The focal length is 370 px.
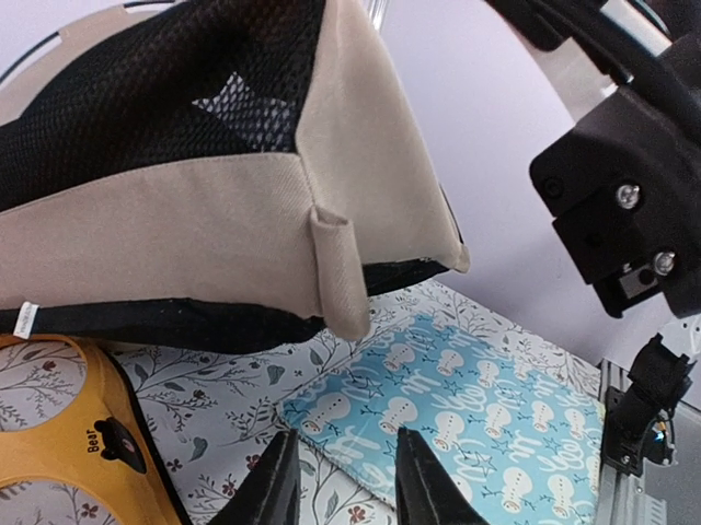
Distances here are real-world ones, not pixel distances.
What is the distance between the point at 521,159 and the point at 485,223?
0.148 m

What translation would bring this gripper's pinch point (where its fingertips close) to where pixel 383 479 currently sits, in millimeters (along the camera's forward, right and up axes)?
(185, 31, -137)

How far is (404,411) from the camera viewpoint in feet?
1.198

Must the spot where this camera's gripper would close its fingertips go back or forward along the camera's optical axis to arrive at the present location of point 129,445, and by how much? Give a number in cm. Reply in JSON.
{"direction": "forward", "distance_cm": 12.9}

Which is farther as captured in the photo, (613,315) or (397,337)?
(397,337)

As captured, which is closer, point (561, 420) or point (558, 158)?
point (558, 158)

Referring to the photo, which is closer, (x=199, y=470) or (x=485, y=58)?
(x=199, y=470)

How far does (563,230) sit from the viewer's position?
0.109 meters

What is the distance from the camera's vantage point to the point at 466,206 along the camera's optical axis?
729 mm

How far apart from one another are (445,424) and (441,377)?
0.270ft

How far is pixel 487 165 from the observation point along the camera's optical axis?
68.5 centimetres

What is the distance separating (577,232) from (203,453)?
0.310 meters

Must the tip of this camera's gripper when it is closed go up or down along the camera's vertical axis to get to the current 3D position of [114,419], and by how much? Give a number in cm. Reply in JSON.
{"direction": "down", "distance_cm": 7.2}

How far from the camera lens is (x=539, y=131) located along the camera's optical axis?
23.83 inches

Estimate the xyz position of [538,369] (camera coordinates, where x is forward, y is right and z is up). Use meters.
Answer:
(0.521, 0.302, -0.176)

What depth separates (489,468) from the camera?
12.12 inches

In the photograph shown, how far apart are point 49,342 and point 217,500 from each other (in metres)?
0.255

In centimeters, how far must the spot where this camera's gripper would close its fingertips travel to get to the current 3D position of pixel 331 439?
24.3

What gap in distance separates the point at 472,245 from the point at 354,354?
1.338 feet

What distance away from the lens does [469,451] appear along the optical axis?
327mm

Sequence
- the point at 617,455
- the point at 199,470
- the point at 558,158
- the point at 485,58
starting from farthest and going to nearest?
the point at 485,58 → the point at 617,455 → the point at 199,470 → the point at 558,158

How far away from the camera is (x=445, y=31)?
683 mm

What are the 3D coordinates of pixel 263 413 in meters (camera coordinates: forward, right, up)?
(0.332, -0.081, -0.151)

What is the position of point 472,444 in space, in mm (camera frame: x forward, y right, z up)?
(336, 128, -192)

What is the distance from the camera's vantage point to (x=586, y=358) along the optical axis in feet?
2.016

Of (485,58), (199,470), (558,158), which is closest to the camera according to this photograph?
(558,158)

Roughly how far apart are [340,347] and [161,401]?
23.2 centimetres
